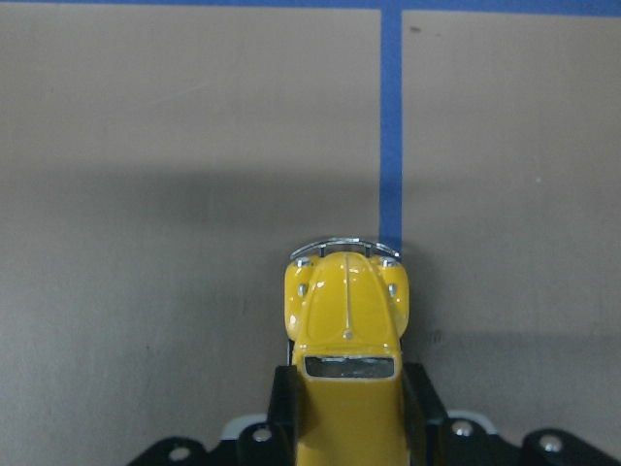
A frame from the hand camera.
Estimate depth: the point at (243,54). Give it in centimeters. 21.3
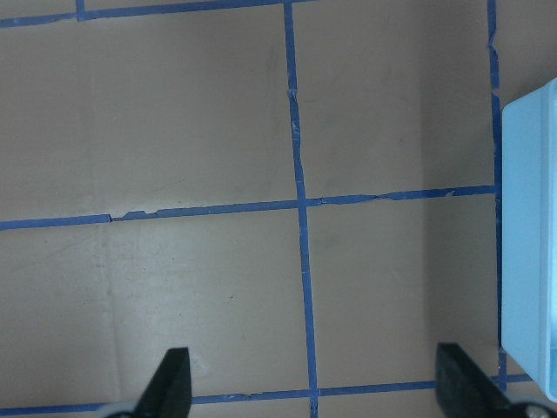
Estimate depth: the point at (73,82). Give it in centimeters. 47.2
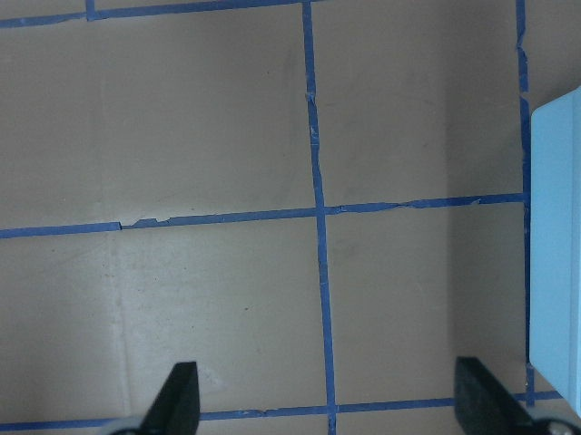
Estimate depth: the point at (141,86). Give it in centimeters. 47.2
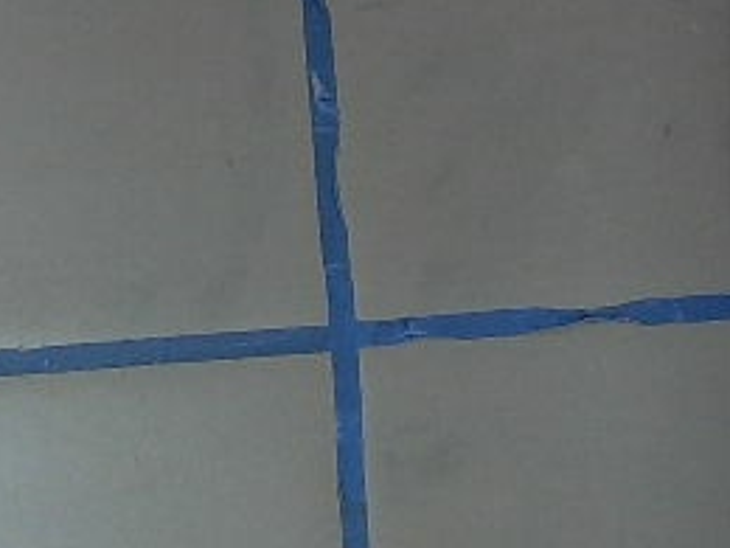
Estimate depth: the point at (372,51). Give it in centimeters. 48.0
